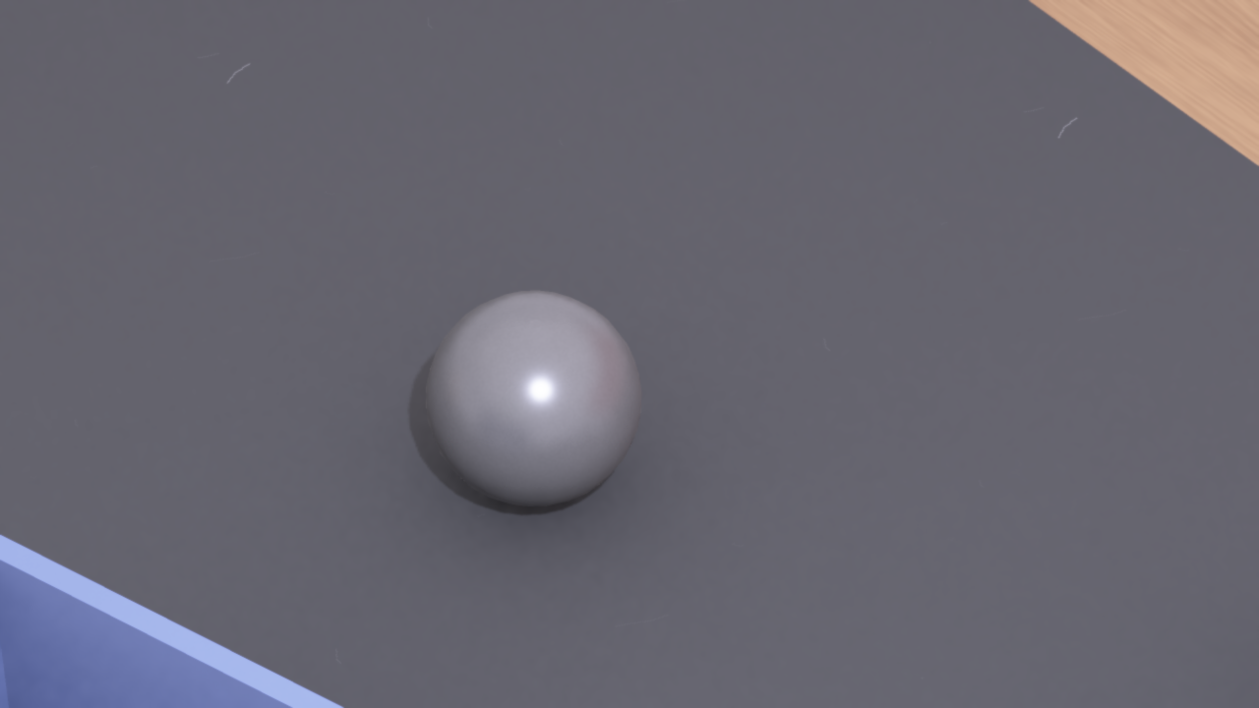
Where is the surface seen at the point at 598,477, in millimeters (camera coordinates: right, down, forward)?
(-8, 32, 1026)

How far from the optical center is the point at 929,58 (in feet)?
3.854

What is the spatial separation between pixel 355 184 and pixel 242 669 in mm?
259

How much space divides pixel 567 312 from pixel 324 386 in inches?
3.48

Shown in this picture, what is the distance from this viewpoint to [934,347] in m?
1.092

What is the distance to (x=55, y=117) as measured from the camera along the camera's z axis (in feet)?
3.755

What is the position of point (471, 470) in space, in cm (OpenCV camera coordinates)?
(-4.1, 3.0, 102.1)

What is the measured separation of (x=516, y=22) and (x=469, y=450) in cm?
20.6

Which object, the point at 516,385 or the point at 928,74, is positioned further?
the point at 928,74

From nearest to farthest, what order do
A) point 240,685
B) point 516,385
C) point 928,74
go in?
point 240,685
point 516,385
point 928,74

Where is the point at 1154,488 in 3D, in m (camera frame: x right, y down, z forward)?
(0.141, 0.036, 1.059)

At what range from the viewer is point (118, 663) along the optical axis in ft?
3.025

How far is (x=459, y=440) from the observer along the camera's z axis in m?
1.017

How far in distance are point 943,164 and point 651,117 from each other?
86 mm

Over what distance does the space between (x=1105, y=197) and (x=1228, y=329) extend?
0.198 ft

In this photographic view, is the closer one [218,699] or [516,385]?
[218,699]

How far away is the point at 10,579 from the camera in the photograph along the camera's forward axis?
92.4 cm

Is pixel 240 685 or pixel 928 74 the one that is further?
pixel 928 74

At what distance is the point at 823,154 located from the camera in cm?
114.4

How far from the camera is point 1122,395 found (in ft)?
3.550

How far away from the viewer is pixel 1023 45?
3.871ft

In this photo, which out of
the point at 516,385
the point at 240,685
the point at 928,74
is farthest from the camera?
the point at 928,74
